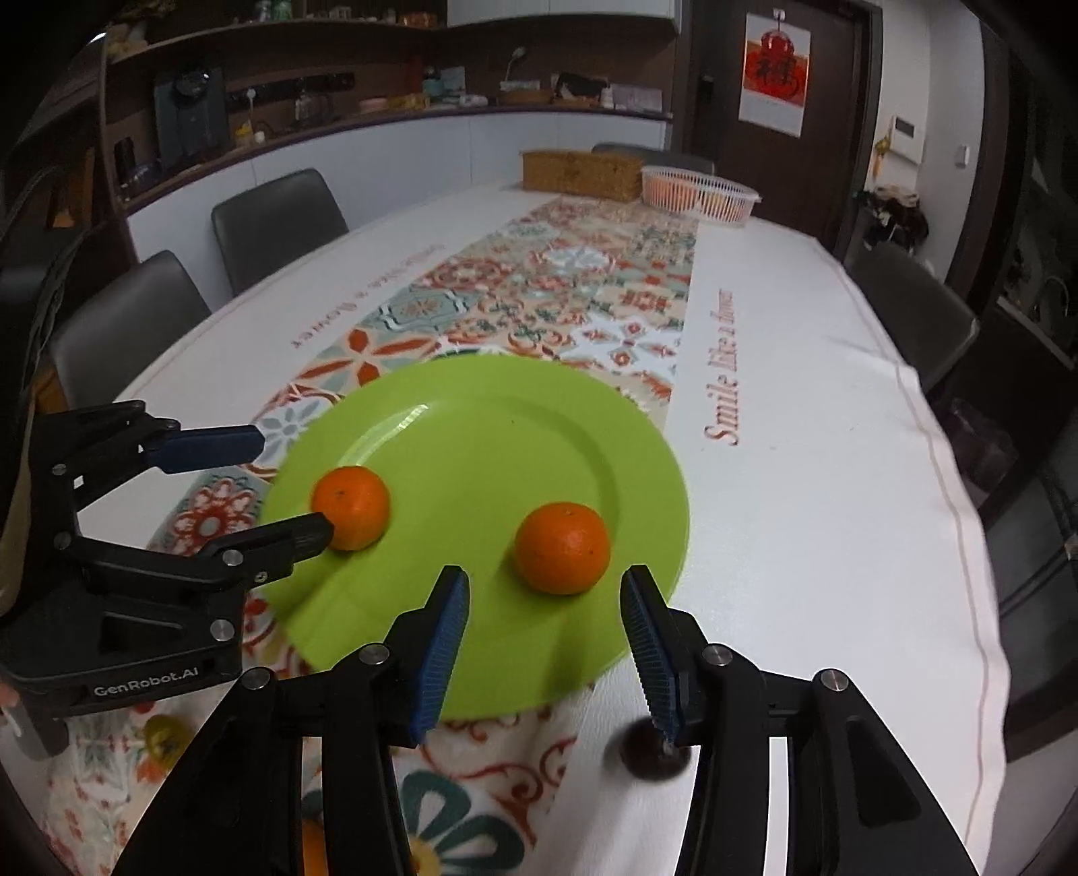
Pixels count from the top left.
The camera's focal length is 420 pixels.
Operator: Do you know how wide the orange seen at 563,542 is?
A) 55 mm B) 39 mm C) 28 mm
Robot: B
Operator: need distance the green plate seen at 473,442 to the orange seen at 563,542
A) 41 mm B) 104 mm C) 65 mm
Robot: B
